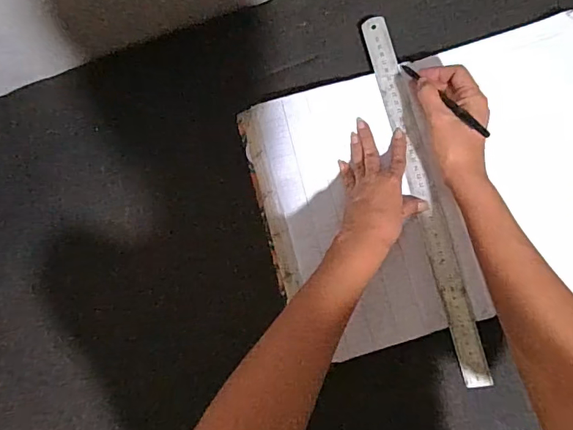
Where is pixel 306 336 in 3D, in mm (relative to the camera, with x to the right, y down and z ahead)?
(16, 91, 361)

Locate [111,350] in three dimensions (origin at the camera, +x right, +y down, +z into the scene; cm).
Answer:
(-22.2, 17.1, 62.7)

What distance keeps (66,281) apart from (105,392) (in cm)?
14.8

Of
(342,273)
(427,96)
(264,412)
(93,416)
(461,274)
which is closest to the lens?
(264,412)

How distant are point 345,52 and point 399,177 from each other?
8.10 inches

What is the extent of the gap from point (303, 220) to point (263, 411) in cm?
24.1

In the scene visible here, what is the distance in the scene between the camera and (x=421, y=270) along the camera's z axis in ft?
1.721

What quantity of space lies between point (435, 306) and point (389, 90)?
0.824ft

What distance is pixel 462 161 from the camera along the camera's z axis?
42.8 centimetres

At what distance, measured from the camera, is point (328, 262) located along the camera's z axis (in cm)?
42.1

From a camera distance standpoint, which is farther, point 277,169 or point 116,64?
point 116,64

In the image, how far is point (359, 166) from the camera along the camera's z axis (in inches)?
20.34

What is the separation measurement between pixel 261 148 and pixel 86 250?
0.902 ft

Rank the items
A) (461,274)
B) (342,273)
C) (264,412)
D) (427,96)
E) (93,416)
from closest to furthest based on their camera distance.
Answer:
(264,412) < (342,273) < (427,96) < (461,274) < (93,416)

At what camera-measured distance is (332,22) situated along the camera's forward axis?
1.894 feet

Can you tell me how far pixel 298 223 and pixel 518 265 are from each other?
0.769ft

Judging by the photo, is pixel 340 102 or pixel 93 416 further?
pixel 93 416

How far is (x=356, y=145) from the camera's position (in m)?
0.536

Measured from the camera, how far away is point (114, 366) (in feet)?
2.054

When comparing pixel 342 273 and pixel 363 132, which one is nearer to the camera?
pixel 342 273

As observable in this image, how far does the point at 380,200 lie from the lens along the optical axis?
0.460 m

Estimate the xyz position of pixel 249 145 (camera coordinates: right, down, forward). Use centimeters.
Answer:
(-4.4, -8.5, 56.4)

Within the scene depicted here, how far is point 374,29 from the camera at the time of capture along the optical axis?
533mm
